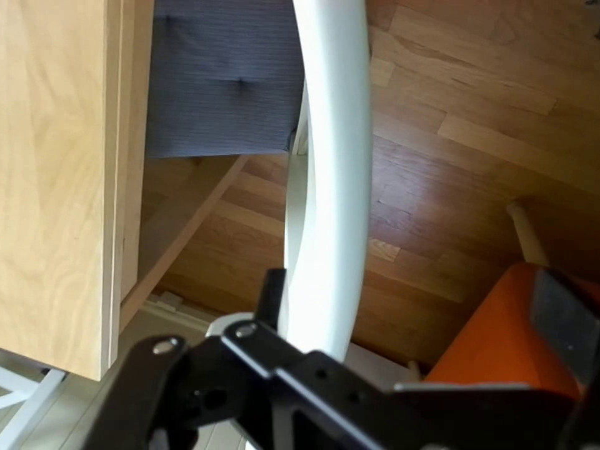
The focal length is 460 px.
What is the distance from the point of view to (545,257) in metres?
0.979

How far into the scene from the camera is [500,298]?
0.872m

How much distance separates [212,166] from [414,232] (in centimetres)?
61.1

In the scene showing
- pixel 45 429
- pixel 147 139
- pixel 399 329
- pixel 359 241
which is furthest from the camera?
pixel 399 329

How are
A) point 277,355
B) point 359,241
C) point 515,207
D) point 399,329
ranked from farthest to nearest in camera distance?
point 399,329 > point 515,207 > point 359,241 > point 277,355

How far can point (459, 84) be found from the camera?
3.361 feet

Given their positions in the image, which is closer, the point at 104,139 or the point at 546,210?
the point at 104,139

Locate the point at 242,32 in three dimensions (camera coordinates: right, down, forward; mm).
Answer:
(-71, -238, 573)

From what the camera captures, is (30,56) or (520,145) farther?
(520,145)

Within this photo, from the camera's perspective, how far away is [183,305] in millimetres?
1632

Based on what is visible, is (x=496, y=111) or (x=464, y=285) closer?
(x=496, y=111)

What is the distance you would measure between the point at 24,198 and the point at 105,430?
414 mm

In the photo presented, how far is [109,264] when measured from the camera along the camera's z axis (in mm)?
482

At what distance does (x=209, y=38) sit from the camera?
1.938 feet

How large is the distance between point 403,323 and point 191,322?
0.714 meters

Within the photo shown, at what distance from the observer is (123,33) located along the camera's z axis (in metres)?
0.349

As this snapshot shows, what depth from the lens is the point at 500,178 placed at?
1.116m

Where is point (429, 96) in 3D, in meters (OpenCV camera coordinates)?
(0.303, -0.301, 1.058)

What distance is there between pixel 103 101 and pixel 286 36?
27.6cm

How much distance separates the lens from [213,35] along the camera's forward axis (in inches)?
23.09

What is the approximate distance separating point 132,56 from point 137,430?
0.365m

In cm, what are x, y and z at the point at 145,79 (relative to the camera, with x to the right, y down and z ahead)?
(-14.5, -13.8, 44.3)

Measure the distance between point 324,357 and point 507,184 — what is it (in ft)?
3.782
